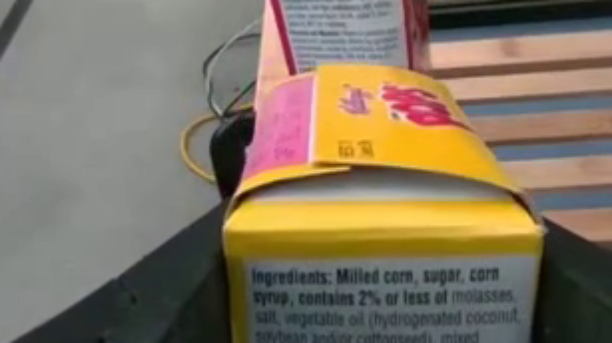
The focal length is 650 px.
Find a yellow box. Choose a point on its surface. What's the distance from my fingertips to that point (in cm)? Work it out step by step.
Where the fingertips would meet: at (370, 225), depth ≈ 11.0 cm
Yellow box: at (379, 270), depth ≈ 7.9 cm
Ahead = object depth - fingertip depth = 7.9 - 11.0 = -3.1 cm
Right of the fingertips ≈ -0.2 cm
Down from the fingertips ≈ 0.0 cm
Distance = √(ahead² + right² + down²) = √((-3.1)² + (-0.2)² + 0.0²) = 3.1 cm
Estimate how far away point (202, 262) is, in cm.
7.9
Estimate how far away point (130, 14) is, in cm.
223.6
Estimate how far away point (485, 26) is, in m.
0.606
